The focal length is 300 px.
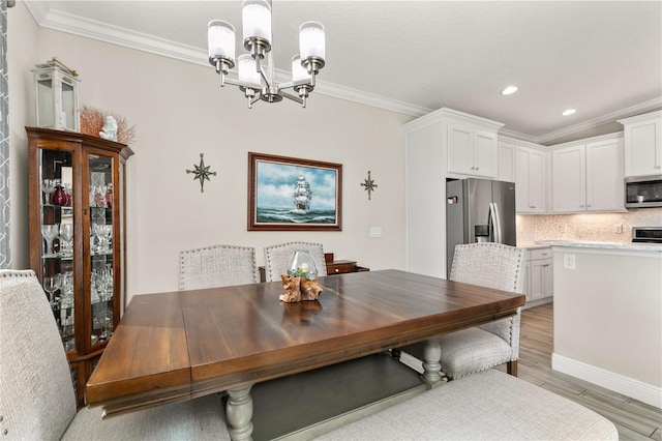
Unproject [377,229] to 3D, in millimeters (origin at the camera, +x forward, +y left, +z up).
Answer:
(3896, -595, -114)

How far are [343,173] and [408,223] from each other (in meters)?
1.17

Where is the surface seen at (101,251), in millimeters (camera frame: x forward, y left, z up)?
(2197, 1670, -222)

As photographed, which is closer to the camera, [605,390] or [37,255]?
[37,255]

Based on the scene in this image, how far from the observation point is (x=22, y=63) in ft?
6.63

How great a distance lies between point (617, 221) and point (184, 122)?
601 cm

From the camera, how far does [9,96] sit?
1.81 m

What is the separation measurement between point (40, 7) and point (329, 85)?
245cm

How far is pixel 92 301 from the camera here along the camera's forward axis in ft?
6.92

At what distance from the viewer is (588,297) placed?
2.45 meters

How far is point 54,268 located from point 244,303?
5.08 ft

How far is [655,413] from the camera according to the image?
1.98 metres

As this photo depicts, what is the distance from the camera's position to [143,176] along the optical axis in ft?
8.59

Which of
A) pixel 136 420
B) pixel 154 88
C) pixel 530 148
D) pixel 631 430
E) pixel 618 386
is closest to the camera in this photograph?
pixel 136 420

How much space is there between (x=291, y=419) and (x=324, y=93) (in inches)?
128

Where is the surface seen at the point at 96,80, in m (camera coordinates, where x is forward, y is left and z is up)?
(2.48, 1.92, 1.15)

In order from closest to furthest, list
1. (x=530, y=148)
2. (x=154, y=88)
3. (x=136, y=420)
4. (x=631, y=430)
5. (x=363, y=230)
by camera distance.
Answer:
1. (x=136, y=420)
2. (x=631, y=430)
3. (x=154, y=88)
4. (x=363, y=230)
5. (x=530, y=148)

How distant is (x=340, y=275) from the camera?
2.15 m

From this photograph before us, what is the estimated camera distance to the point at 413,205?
4066 millimetres

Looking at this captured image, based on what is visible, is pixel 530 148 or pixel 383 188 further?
pixel 530 148

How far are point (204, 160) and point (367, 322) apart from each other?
2.41 metres

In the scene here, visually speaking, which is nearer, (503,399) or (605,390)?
(503,399)

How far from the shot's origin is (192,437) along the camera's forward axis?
3.08 ft
